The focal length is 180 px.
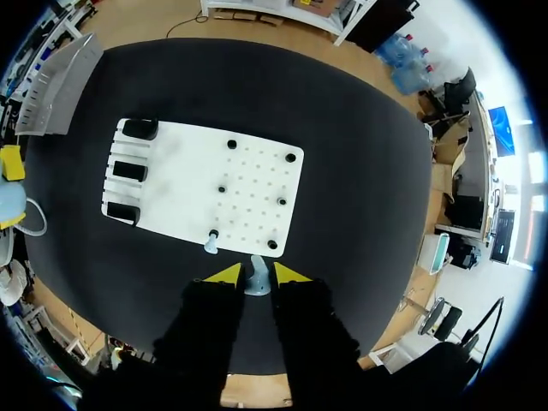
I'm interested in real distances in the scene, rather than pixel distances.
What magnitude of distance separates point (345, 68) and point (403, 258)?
54.75 inches

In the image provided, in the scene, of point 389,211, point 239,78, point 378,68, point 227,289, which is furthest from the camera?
point 378,68

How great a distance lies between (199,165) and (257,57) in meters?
0.20

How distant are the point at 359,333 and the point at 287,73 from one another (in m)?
0.56

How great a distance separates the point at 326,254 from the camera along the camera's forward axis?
0.872 feet

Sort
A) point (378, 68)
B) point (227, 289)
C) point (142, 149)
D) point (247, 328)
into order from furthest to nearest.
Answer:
point (378, 68) → point (247, 328) → point (142, 149) → point (227, 289)

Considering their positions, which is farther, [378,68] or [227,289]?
[378,68]

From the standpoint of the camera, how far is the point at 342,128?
259 millimetres

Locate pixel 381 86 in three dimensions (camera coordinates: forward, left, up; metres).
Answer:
(1.065, -1.001, 0.968)

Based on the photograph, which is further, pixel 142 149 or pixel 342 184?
pixel 342 184

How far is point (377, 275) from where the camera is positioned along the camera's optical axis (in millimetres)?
287

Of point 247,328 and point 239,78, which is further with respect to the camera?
point 247,328

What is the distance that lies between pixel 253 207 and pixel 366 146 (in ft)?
0.72

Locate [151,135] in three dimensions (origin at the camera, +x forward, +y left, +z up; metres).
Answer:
(0.194, 0.146, 0.084)

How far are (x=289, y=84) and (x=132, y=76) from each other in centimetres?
28.4

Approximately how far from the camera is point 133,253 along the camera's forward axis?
0.733 feet

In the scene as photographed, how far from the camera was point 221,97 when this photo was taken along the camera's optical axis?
0.23 m

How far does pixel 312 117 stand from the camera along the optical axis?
251mm

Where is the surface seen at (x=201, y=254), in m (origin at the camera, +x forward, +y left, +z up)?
(0.240, 0.088, -0.078)

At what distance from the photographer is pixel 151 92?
21.4cm

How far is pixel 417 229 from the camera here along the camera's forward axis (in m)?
0.30

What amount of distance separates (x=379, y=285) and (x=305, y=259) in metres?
0.20

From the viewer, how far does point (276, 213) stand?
0.25 meters
